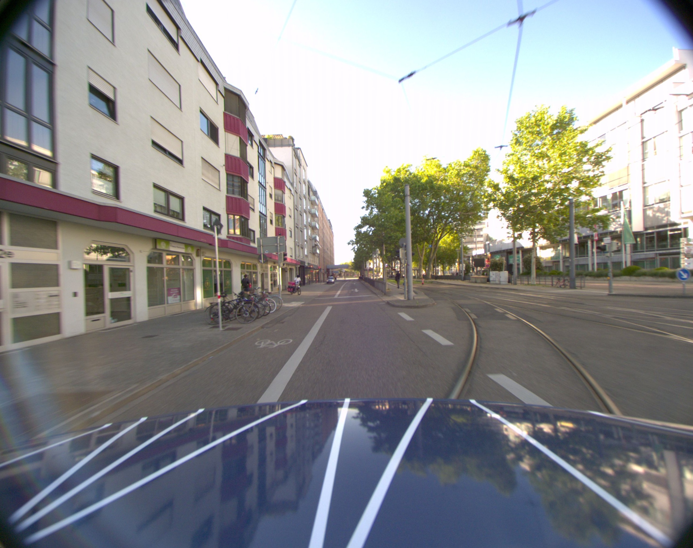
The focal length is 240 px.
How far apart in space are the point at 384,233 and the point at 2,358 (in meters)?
20.0

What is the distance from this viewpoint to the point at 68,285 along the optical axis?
7.06 meters

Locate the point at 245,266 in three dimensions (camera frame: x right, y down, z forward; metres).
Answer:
(-8.02, -0.76, 19.06)

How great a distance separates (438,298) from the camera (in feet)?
59.3

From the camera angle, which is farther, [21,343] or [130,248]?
[130,248]

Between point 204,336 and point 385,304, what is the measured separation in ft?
33.5

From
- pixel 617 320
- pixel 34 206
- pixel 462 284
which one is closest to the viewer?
pixel 34 206

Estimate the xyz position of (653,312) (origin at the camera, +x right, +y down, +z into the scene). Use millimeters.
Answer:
(12907, 1509, 10274)

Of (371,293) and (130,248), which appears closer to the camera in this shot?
(130,248)

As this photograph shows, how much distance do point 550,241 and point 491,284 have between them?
36.0 feet

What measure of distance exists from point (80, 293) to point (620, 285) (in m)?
44.9

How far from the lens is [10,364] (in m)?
5.27

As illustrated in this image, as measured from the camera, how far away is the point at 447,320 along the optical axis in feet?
30.5

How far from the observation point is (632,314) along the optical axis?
9915 mm

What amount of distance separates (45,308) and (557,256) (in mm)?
64198

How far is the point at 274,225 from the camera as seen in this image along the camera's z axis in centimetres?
2631

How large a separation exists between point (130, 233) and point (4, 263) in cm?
297

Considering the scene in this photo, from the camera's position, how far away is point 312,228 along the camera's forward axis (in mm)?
52896

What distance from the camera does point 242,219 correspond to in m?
16.9

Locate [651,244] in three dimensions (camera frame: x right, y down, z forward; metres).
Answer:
(46.03, -4.85, 36.84)

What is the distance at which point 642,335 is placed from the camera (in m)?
6.62

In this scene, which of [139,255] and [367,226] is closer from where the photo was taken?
[139,255]

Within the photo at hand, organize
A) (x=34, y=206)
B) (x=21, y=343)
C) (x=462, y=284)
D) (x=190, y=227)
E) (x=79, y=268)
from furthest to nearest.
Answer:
(x=462, y=284)
(x=190, y=227)
(x=79, y=268)
(x=21, y=343)
(x=34, y=206)
